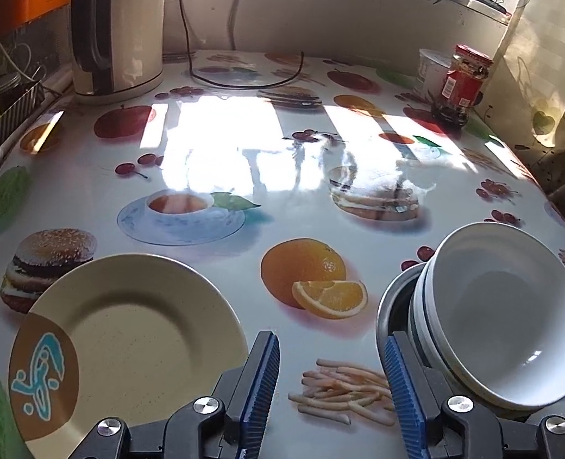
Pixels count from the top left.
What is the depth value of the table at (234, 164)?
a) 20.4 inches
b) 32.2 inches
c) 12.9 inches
c)
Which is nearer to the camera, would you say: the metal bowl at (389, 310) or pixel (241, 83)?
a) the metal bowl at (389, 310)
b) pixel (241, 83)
a)
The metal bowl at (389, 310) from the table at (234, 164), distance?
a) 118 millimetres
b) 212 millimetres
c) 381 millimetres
b)
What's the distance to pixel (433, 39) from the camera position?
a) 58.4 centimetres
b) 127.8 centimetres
a)
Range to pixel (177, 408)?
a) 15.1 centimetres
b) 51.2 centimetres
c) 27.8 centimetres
a)
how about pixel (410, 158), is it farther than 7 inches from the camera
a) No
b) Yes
b)
